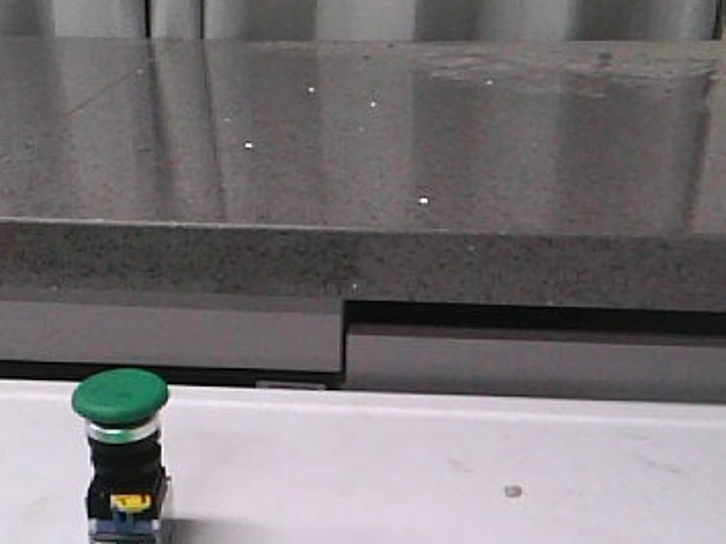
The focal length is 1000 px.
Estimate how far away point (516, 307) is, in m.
0.536
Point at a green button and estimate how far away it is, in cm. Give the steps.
Position in the image: (121, 397)
Edges: (72, 403), (167, 391)
Size in the image = √((167 - 72)² + (403 - 391)²) = 96 px
Real size ≈ 3.7 cm
Depth = focal length · real size / size in the image = 1000 · 3.7 / 96 = 38.5 cm
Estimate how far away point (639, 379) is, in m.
0.543
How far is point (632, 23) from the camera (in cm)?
107.4
